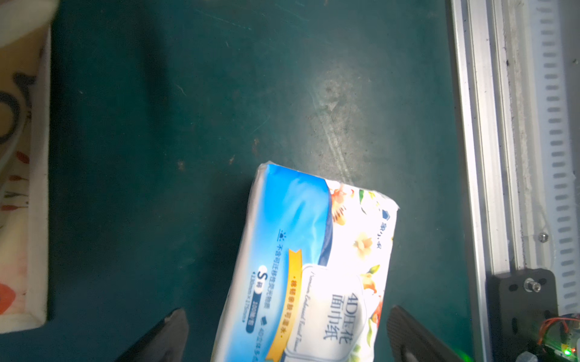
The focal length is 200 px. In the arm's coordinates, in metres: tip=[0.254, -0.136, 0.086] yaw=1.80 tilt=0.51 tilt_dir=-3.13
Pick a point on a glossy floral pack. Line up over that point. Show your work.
Glossy floral pack: pixel (303, 307)
Going straight down, the gripper lands at: (286, 300)
Offset right in the picture ≈ 0.008 m
Offset up in the picture ≈ -0.004 m
Picture right, in the arm's axes = (cos(yaw), sin(yaw)) = (cos(1.80), sin(1.80)) = (-0.227, 0.974)
Picture up, in the arm's axes = (-sin(yaw), cos(yaw)) = (-0.974, -0.227)
Move = offset right × picture right + offset up × picture up = 0.008 × (-0.227, 0.974) + (-0.004) × (-0.974, -0.227) = (0.002, 0.009) m
Goal = tip + move = (0.254, -0.136) + (0.002, 0.009) = (0.256, -0.127) m
Distance to move = √(0.002² + 0.009²) = 0.009 m
Lined up already (within 0.02 m)? 0.009 < 0.02, so yes
